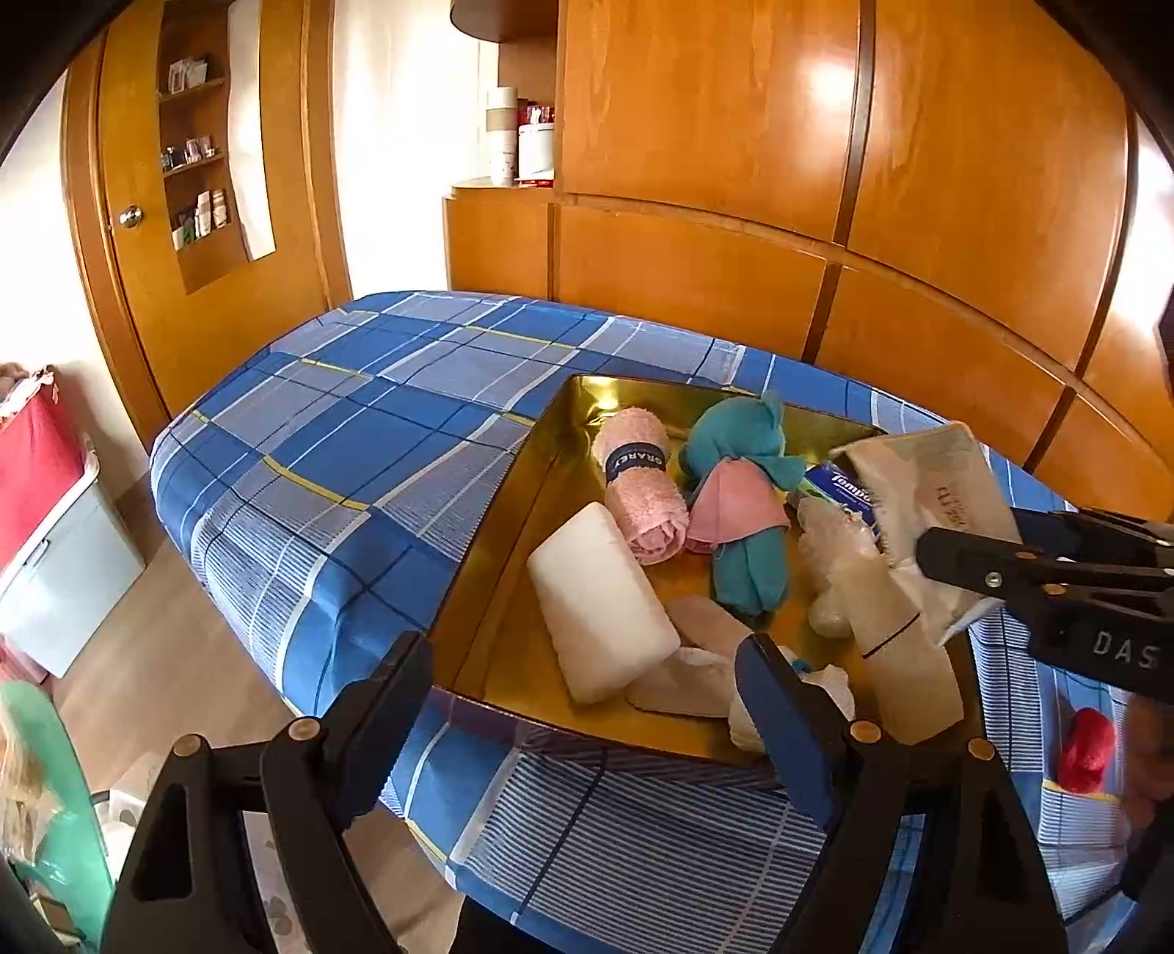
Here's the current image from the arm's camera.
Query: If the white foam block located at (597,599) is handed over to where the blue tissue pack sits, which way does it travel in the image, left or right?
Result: Right
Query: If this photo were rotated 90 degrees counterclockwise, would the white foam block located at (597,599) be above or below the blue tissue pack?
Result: Below
